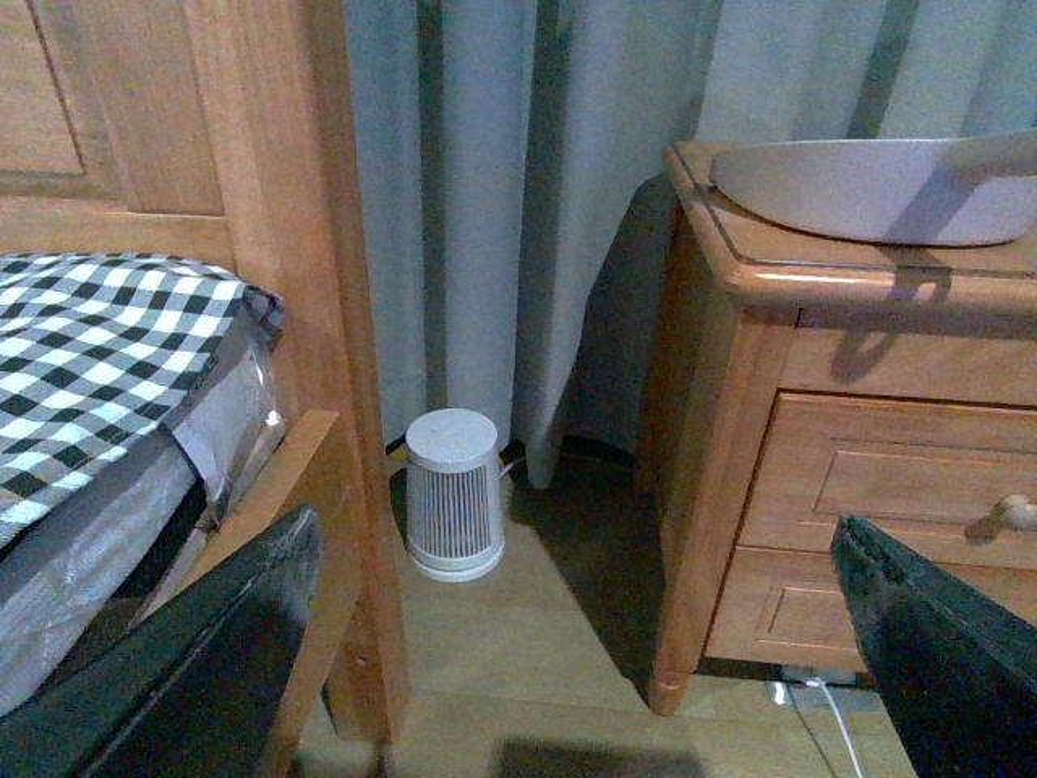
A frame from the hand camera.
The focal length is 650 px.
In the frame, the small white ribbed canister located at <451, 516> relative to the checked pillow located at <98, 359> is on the right.
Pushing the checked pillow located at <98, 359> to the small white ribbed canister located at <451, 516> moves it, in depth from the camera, farther
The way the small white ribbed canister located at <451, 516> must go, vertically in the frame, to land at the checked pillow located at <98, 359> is up.
